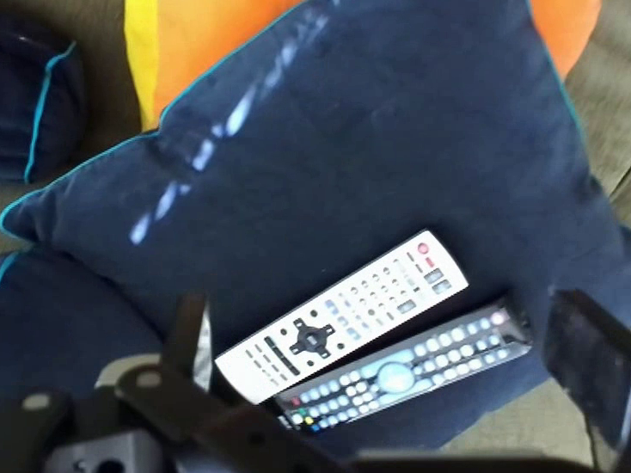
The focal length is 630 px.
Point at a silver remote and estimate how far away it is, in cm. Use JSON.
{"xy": [409, 279], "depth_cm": 42.5}
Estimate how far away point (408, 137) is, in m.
0.41
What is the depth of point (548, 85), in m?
0.43
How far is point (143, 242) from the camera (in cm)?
45.9
